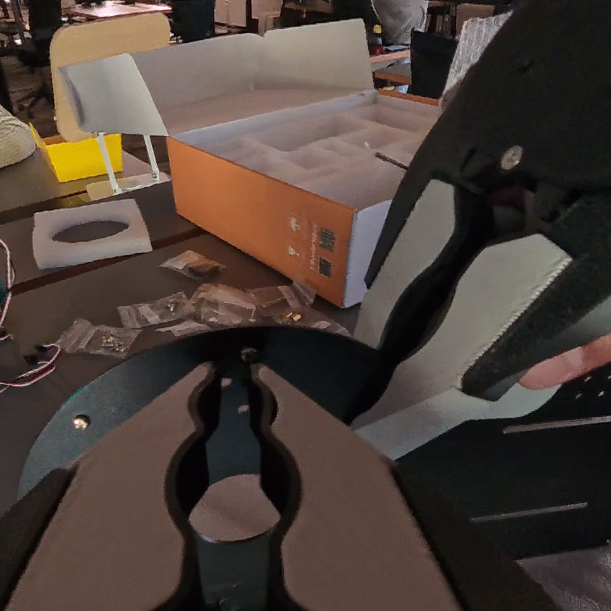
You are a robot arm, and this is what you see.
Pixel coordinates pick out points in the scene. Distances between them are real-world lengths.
As the crow flies, the point at 278,302 to the point at 591,505 is 29.4 centimeters.
The depth of the point at 403,50 is 365.1 centimeters.
A string stretched from the point at 322,308 to the point at 582,131 would measure 33.8 centimeters.
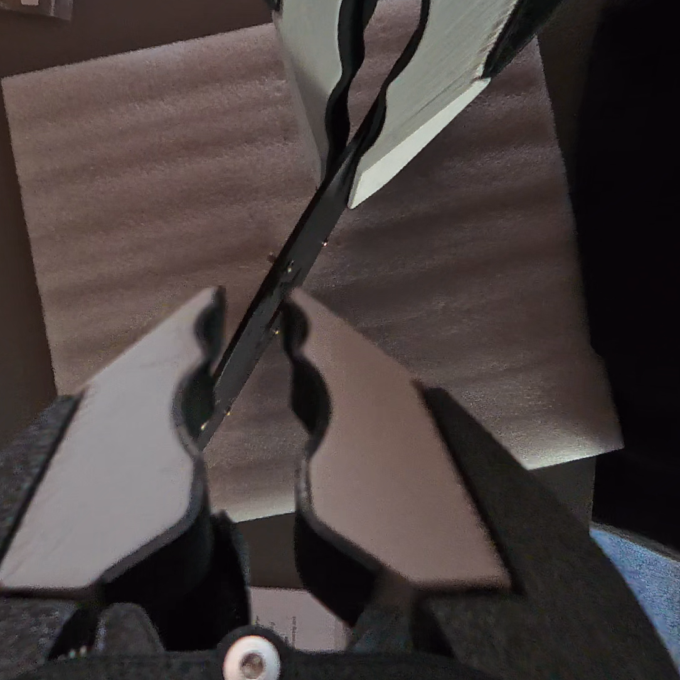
As the crow flies, the point at 443,44 to the point at 431,229 is 16.8 centimeters.
The depth of the point at 431,229 is 30.2 centimeters.
A string stretched from the point at 246,381 to the point at 159,414 would measure 20.4 centimeters.
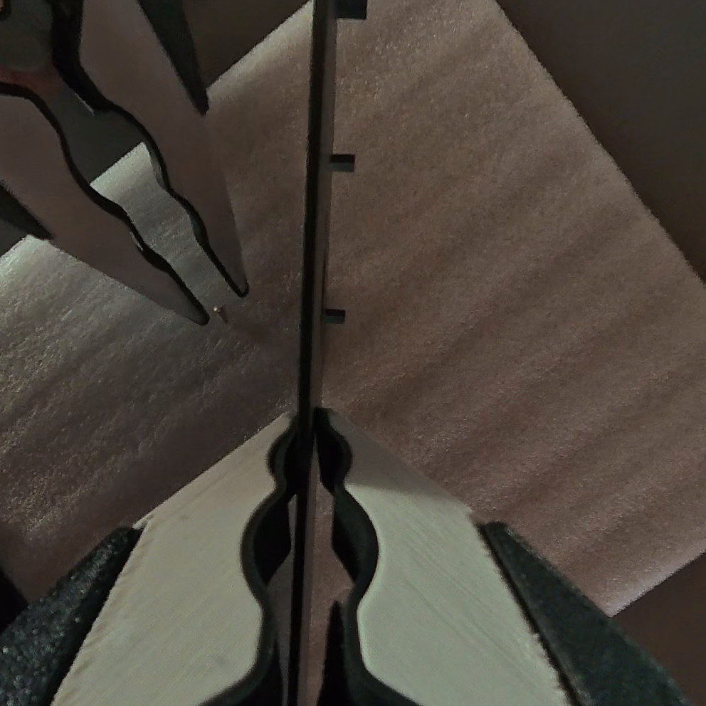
As the crow flies, the point at 444,322 to the point at 387,647 is 19.3 centimeters.
The depth of the point at 224,588 is 7.7 centimeters.
A string stretched from the point at 183,143 to the point at 450,1 would measure 13.5 centimeters.
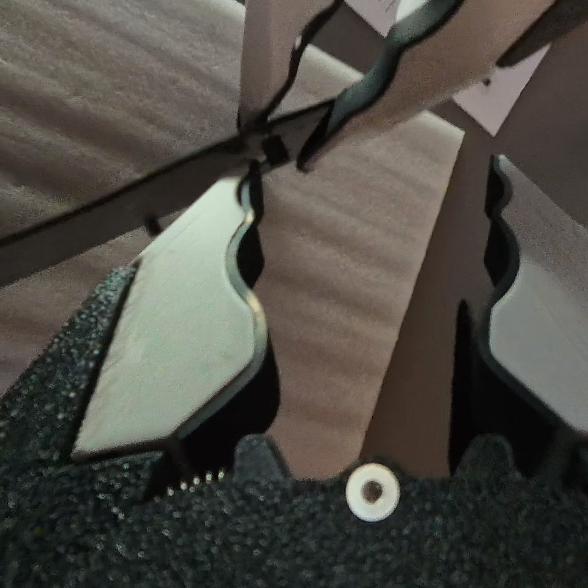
As the crow flies, the point at 388,262 to the point at 323,112 is 18.1 centimeters.
The depth of the point at 141,256 is 10.0 centimeters.
A string stretched from the point at 141,256 to the point at 182,487 would measure 4.5 centimeters.
